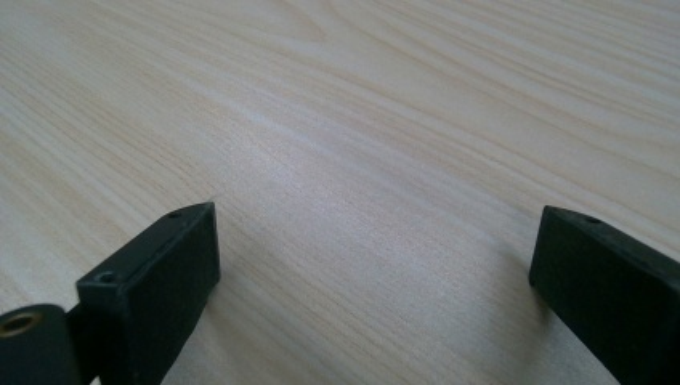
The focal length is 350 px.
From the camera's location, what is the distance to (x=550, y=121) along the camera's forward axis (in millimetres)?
126

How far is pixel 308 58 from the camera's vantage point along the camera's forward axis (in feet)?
0.461

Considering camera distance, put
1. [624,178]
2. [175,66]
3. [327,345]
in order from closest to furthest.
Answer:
[327,345], [624,178], [175,66]

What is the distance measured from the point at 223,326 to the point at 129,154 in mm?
69

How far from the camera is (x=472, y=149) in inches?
4.72

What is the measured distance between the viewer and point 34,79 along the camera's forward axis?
0.447 ft

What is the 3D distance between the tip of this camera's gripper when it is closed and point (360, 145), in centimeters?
2.5

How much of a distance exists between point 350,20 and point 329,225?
96mm

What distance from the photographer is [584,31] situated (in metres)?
0.148

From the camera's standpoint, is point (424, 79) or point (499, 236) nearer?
point (499, 236)

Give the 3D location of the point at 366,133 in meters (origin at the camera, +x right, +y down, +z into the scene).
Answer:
(0.010, -0.021, 0.123)

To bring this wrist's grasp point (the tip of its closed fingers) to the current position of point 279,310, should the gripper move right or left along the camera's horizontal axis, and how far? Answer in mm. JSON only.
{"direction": "left", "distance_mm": 25}

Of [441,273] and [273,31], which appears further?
[273,31]

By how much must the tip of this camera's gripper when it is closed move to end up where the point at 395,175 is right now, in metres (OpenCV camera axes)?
(0.010, -0.012, 0.003)

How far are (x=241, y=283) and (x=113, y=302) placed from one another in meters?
0.047

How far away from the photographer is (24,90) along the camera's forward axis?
0.133 metres

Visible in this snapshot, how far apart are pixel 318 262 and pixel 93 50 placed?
0.131 m

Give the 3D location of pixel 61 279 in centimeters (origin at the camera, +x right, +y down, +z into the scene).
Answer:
(-8.0, 2.5, 10.0)

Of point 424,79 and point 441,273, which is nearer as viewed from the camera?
point 441,273

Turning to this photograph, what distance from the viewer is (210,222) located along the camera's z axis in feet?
0.265

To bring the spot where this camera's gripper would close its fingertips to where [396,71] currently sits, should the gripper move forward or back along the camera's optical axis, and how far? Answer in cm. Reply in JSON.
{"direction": "forward", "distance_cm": 2.5}

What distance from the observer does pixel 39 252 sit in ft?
0.340

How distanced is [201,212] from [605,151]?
131mm

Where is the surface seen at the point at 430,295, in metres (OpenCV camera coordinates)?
(0.025, 0.029, 0.097)

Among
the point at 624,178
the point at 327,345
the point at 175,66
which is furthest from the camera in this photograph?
the point at 175,66

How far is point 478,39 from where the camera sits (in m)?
0.146

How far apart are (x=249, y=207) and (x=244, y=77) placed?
5.7 cm
